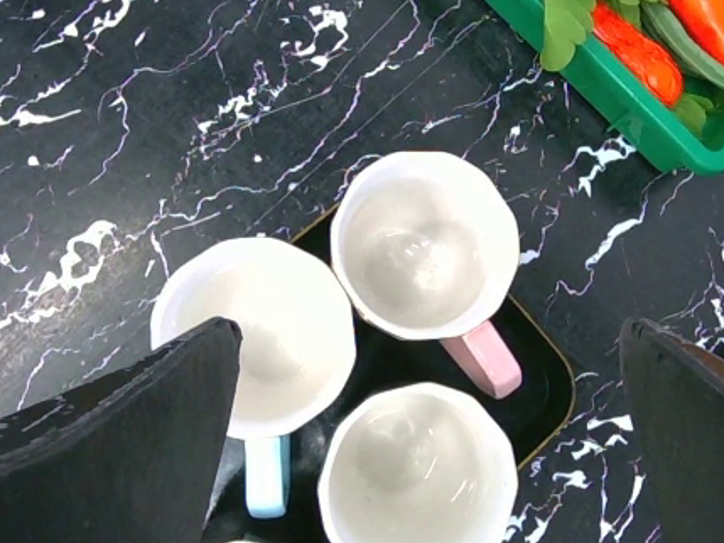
Input: Would you say the surface at (664, 193) sits under 7 inches away from the camera? Answer yes or no.
Output: no
Input: Can you tell me which is farther away, the surface at (184, 353) or the surface at (571, 139)?
Output: the surface at (571, 139)
Input: Compare the depth of the surface at (470, 285) and the surface at (392, 137). Which is farther?
Output: the surface at (392, 137)
Input: Less than 30 inches between the lens and the surface at (584, 440)? Answer yes or no.
Output: yes
Input: Checking: how far is the surface at (571, 139) from the surface at (470, 285)?
Output: 6.8 inches
Input: Has the surface at (238, 127) got more than 9 inches of space between it and the camera? Answer yes or no.
Output: yes
